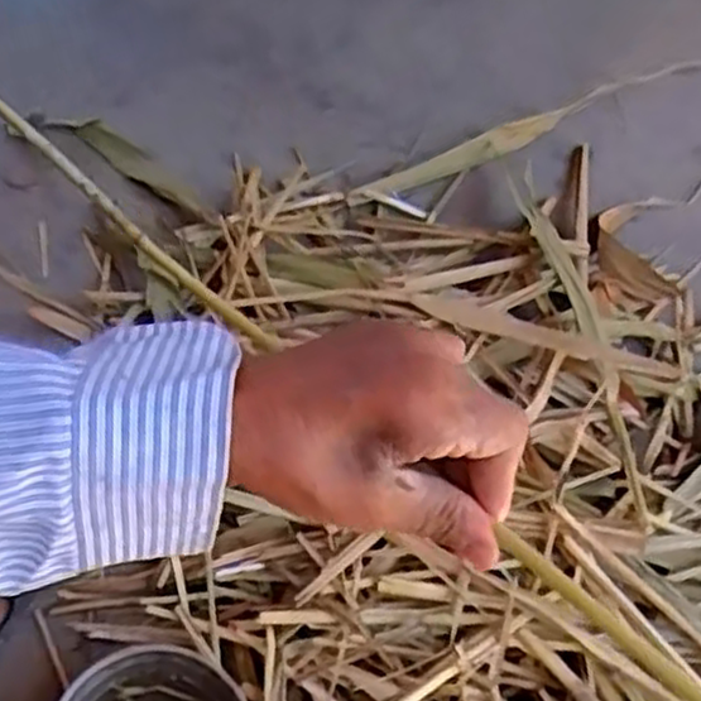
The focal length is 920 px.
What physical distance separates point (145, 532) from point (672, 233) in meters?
0.887

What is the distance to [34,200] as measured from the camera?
1.013 m

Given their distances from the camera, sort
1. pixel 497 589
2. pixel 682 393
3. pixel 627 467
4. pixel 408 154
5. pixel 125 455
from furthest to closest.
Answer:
pixel 408 154
pixel 682 393
pixel 627 467
pixel 497 589
pixel 125 455

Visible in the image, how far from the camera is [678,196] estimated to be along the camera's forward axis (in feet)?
3.733

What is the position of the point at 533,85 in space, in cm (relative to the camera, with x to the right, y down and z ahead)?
(24.9, -36.5, 127.4)

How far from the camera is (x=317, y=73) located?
4.072 feet

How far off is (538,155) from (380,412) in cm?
86.4

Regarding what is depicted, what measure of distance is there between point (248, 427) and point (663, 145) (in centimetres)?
97.7

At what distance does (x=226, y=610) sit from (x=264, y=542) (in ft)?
0.221

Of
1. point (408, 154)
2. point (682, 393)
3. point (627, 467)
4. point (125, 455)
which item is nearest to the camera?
point (125, 455)

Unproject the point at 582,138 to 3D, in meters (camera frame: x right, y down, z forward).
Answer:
(0.287, -0.265, 1.162)

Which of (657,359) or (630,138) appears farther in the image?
(630,138)

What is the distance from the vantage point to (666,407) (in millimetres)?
958

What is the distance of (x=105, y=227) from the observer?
1000 mm

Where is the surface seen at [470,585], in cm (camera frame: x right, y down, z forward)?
(9.4, 18.7, 75.4)

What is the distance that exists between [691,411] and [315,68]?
2.159 feet

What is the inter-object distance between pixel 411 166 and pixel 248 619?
0.574 metres

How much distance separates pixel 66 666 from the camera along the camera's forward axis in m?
0.780

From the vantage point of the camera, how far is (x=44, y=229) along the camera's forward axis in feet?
3.349

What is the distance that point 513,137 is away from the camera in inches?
44.74

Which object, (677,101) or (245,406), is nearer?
(245,406)

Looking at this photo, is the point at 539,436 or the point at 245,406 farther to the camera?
the point at 539,436

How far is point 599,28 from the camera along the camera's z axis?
1.280 metres
